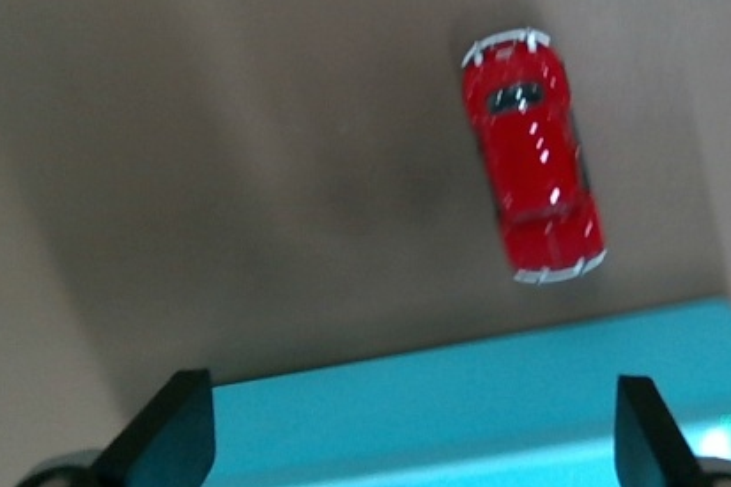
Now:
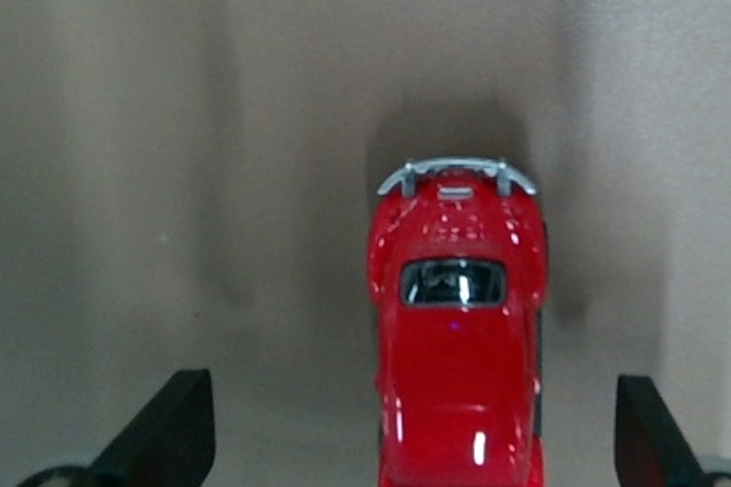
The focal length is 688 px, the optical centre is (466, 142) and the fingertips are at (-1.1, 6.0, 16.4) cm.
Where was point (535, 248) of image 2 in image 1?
[556, 70]
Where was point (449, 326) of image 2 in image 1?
[516, 119]
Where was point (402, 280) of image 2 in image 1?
[487, 105]
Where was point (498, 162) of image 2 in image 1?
[525, 29]
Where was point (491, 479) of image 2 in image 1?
[562, 209]
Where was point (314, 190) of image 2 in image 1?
[423, 78]
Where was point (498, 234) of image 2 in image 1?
[533, 67]
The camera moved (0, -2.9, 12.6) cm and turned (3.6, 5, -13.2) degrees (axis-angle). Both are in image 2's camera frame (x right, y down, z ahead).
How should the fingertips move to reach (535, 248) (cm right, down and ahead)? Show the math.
Match in image 1: (556, 70)
Lens distortion: small
Without the rotation = (556, 70) rotated by (-3.6, -5, 13.2) degrees = (505, 129)
Disparity in y = 129 - 248 = -119 px
Pixels from centre = 129 - 142 = -13 px
Depth = (focal length · move down - pixels from centre · move ahead) / disparity = (688 · (-2.9) - (-13) · 12.6) / (-119) = (-1995.2 - (-163.8)) / (-119) = -1831.4 / (-119) = 15.4 cm
Right of the camera = (x - centre x) · depth / focal length = (535 - 466) · 15.4 / 688 = 1.5 cm
Down from the camera = (y - centre y) · depth / focal length = (248 - 142) · 15.4 / 688 = 2.4 cm
Offset = (right, down, depth) - fingertips = (1.5, 2.4, 15.4) - (-1.1, 6.0, 16.4) = (2.6, -3.6, -1.0) cm
Between the fingers? no
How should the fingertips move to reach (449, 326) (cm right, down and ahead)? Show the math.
Match in image 1: (516, 119)
Lens distortion: small
Without the rotation = (516, 119) rotated by (-3.6, -5, 13.2) degrees = (455, 167)
Disparity in y = 167 - 326 = -159 px
Pixels from centre = 167 - 142 = 25 px
Depth = (focal length · move down - pixels from centre · move ahead) / disparity = (688 · (-2.9) - 25 · 12.6) / (-159) = (-1995.2 - 315) / (-159) = -2310.2 / (-159) = 14.5 cm
Right of the camera = (x - centre x) · depth / focal length = (449 - 466) · 14.5 / 688 = -0.4 cm
Down from the camera = (y - centre y) · depth / focal length = (326 - 142) · 14.5 / 688 = 3.9 cm
Offset = (right, down, depth) - fingertips = (-0.4, 3.9, 14.5) - (-1.1, 6.0, 16.4) = (0.7, -2.1, -1.9) cm
Between the fingers? no
